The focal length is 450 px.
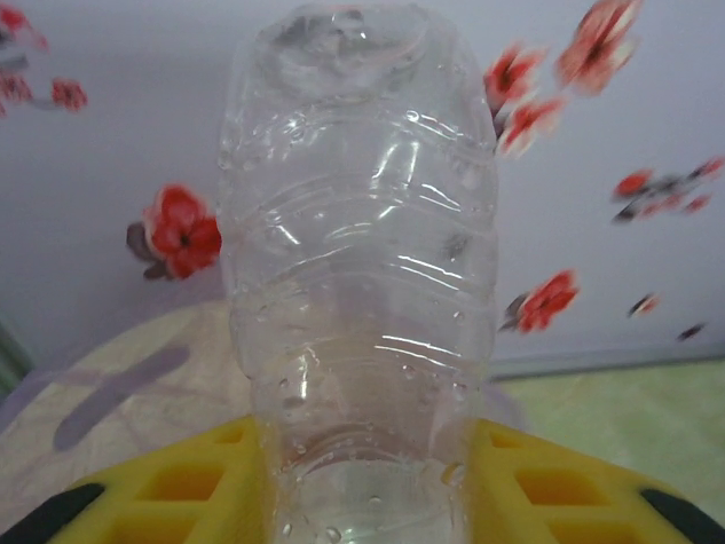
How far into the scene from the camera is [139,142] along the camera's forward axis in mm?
324

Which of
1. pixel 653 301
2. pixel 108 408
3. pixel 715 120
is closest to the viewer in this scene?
pixel 108 408

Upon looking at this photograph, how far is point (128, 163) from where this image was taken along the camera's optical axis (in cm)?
33.3

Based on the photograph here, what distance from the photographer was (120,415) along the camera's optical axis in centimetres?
25.9

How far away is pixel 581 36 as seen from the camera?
317 millimetres

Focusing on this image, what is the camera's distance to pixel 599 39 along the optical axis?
320 millimetres

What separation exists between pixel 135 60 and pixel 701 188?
20.34 inches

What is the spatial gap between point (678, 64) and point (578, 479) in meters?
0.40

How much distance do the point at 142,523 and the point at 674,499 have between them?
0.242ft

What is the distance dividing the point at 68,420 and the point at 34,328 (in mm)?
271

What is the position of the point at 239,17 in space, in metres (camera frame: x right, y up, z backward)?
(-0.075, 0.157, -0.275)

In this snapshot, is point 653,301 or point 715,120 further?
point 653,301

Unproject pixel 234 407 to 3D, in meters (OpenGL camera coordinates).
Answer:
(-0.092, -0.097, -0.322)

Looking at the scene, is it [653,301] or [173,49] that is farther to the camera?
[653,301]

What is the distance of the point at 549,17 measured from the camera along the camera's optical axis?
304 millimetres

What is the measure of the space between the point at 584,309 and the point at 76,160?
1.887 feet

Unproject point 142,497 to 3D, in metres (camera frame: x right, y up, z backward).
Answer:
(-0.033, -0.034, -0.067)

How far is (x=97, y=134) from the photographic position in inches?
12.34

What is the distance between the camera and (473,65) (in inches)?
12.63

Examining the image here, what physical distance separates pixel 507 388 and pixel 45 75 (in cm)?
58.1

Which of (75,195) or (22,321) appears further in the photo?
(22,321)

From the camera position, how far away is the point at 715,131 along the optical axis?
1.311ft

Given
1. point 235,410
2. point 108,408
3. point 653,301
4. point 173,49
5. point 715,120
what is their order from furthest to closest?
point 653,301 → point 715,120 → point 235,410 → point 173,49 → point 108,408
